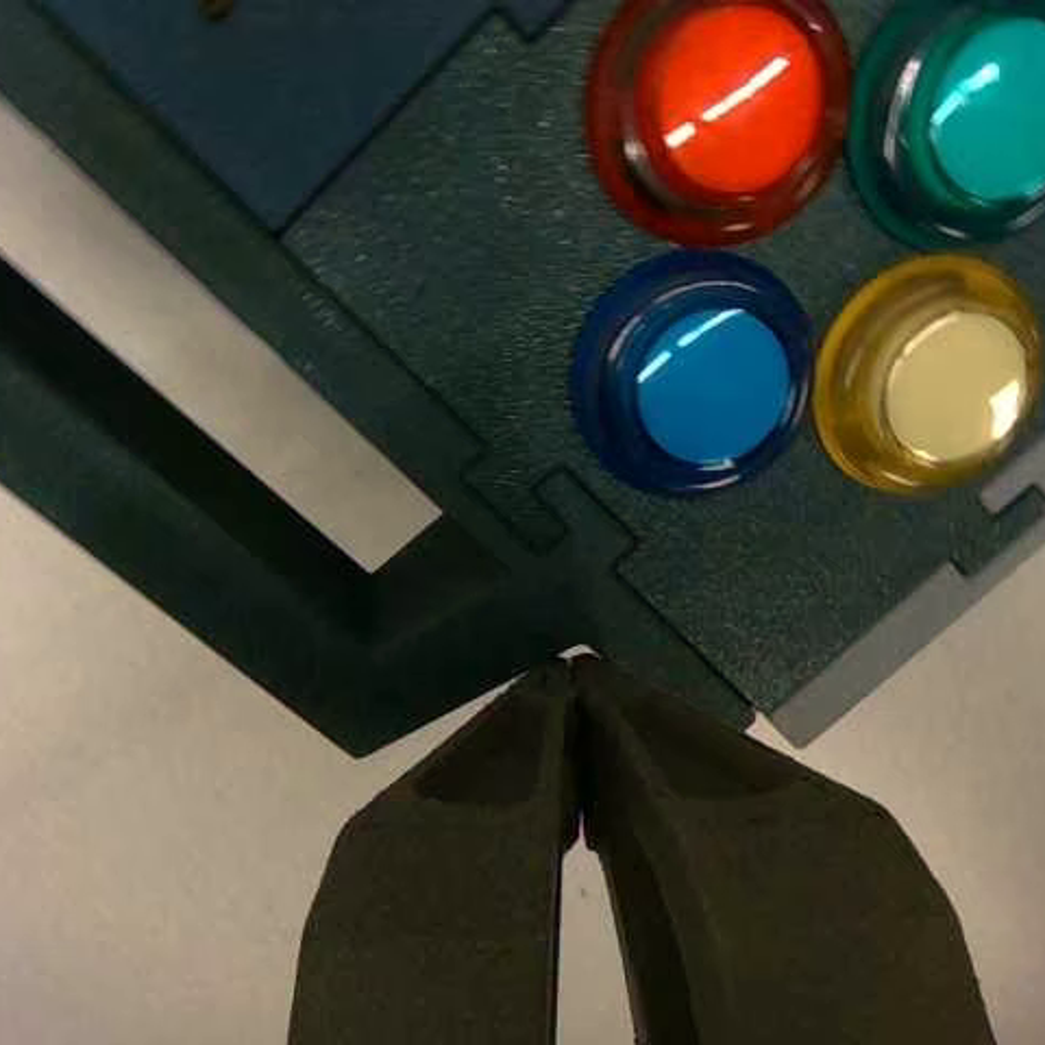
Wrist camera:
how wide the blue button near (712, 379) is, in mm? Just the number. 19
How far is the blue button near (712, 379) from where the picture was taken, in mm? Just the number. 114
